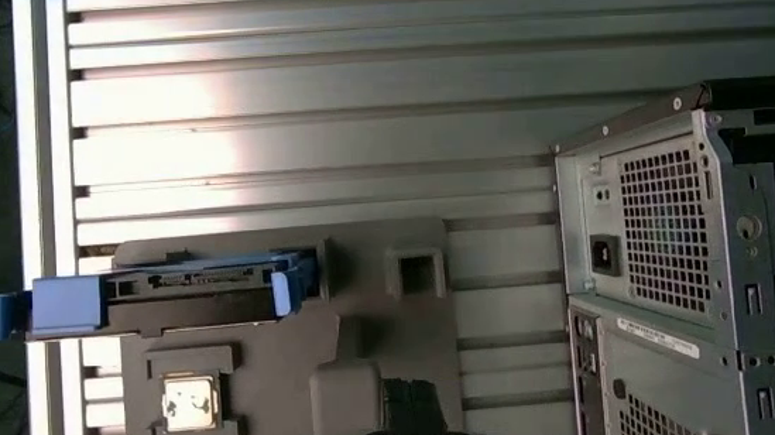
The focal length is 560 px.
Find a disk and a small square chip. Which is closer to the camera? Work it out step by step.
Disk: at (189, 284), depth ≈ 21.9 cm
Small square chip: at (189, 401), depth ≈ 34.7 cm
Depths: 21.9 < 34.7
Answer: disk
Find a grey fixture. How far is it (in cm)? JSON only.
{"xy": [387, 312], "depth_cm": 36.8}
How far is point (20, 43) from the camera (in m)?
0.37
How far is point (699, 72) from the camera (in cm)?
38.8
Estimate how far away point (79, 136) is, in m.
0.38
